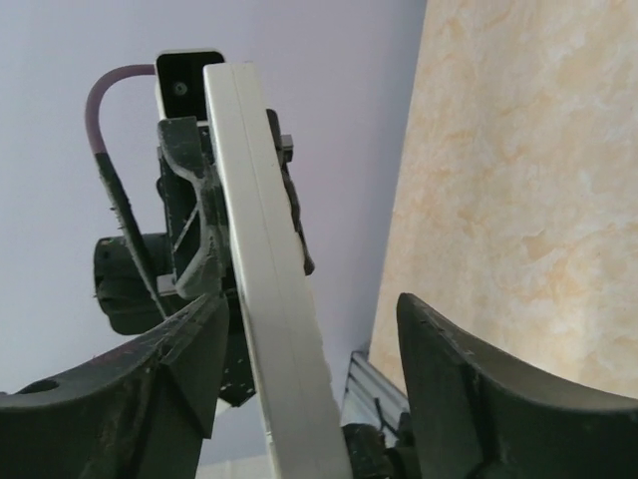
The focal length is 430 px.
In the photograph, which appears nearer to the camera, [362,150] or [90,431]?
[90,431]

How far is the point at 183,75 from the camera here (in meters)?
0.259

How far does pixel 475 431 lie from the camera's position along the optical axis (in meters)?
0.076

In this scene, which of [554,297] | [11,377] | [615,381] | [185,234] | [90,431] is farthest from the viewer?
[11,377]

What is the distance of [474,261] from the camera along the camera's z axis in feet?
1.708

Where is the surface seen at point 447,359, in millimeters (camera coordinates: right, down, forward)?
(27, 26, 92)

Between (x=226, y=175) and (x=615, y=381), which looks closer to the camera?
(x=226, y=175)

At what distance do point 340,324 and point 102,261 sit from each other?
1.854 feet

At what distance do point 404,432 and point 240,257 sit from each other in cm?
54.2

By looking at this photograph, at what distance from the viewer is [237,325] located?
30.5 cm

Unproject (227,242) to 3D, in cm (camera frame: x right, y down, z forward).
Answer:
(-3.5, 0.1, 16.4)

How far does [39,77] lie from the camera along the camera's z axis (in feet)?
2.018

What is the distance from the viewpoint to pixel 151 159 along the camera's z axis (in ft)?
2.203

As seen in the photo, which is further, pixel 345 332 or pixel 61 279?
pixel 345 332

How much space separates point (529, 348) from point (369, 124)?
483 millimetres

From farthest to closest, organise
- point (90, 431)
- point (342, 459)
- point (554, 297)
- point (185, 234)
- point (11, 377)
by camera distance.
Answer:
point (11, 377) > point (554, 297) > point (185, 234) > point (342, 459) > point (90, 431)

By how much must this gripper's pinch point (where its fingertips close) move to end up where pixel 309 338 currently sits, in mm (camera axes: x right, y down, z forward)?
(0, 7, -24)

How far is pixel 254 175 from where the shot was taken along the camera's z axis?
5.65 inches

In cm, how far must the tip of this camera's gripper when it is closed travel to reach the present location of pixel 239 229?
3.5

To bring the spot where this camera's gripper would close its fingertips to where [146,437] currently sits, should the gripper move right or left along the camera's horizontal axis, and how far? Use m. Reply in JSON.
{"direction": "left", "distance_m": 0.029}

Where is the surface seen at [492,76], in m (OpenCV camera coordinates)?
(0.216, -0.202, 0.531)

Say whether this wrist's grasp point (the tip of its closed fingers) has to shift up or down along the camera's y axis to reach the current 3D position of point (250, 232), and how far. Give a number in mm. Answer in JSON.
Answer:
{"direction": "up", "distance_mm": 24}

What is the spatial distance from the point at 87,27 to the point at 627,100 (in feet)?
2.243

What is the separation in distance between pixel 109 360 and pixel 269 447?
0.181 feet

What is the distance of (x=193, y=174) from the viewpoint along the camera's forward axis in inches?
6.91

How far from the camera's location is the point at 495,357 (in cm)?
9.0

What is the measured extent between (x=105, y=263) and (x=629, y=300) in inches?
15.45
